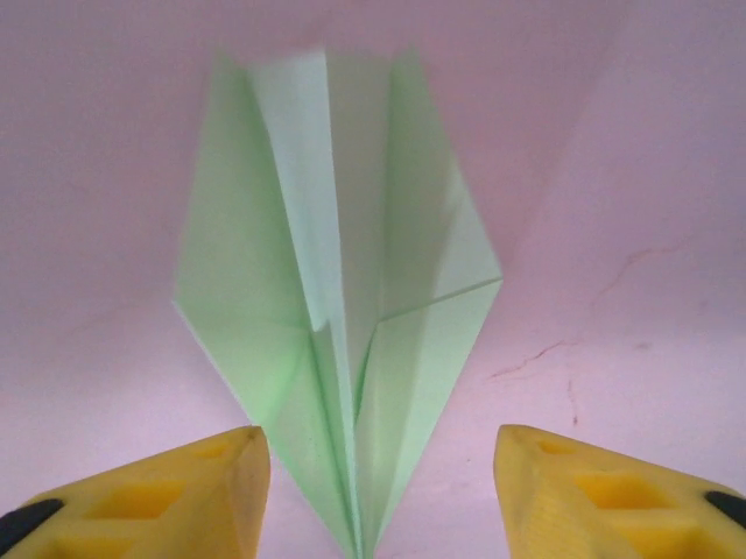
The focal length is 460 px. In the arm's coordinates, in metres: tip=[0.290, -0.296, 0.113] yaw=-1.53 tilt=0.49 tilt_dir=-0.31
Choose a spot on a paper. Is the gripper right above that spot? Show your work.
Paper: at (338, 282)
Going straight down, the gripper lands at: (342, 370)
Gap right in the picture ≈ -0.001 m
Gap up in the picture ≈ 0.034 m
Picture right, in the arm's axes = (cos(yaw), sin(yaw)) = (cos(-1.53), sin(-1.53)) = (0.041, -0.999)
Picture up, in the arm's axes = (-sin(yaw), cos(yaw)) = (0.999, 0.041)
Move = gap right × picture right + gap up × picture up = -0.001 × (0.041, -0.999) + 0.034 × (0.999, 0.041) = (0.034, 0.002) m
Target = tip + move = (0.290, -0.296) + (0.034, 0.002) = (0.324, -0.294) m
Length of the move = √(0.034² + 0.002²) = 0.034 m
Lined up (within 0.02 m)? 0.034 ≥ 0.02, so no
